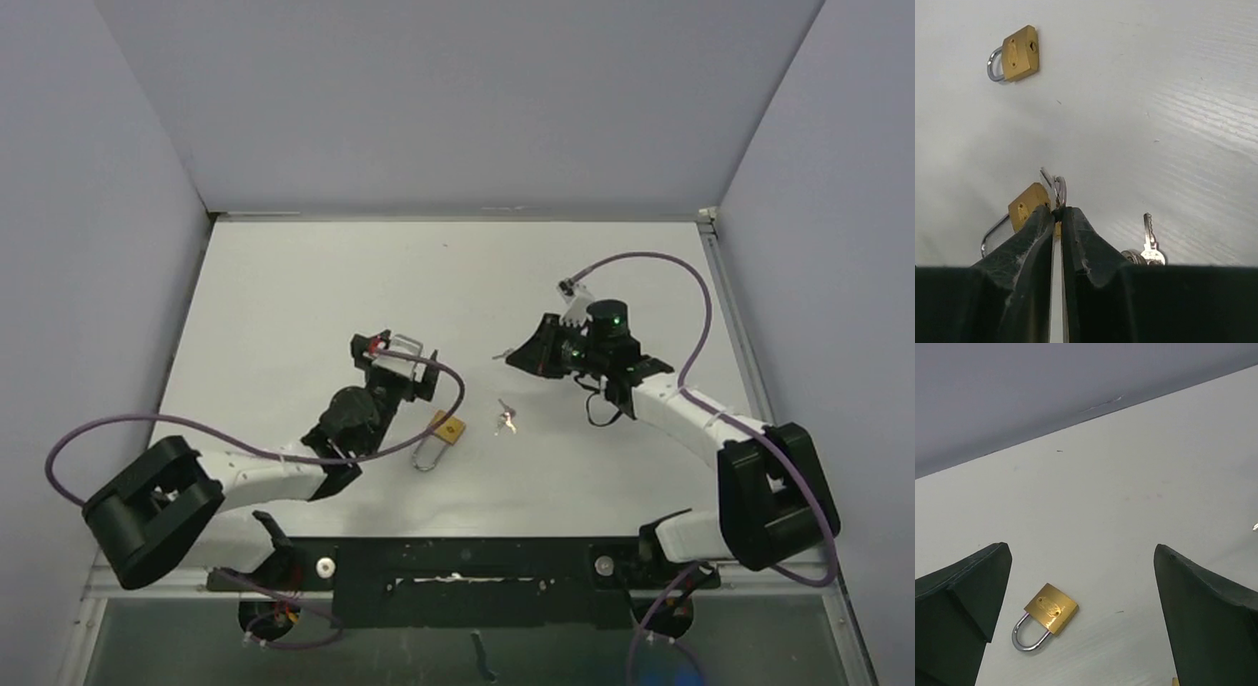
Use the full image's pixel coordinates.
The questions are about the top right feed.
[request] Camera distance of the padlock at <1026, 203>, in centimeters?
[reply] Approximately 30.8 centimeters.
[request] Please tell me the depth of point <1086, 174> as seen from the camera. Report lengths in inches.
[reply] Approximately 11.3 inches.
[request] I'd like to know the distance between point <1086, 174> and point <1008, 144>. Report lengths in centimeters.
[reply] Approximately 11.0 centimeters.
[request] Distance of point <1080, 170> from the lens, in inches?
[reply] Approximately 11.4 inches.
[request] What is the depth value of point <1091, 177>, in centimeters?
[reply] Approximately 28.3 centimeters.
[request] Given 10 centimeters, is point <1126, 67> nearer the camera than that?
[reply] No.
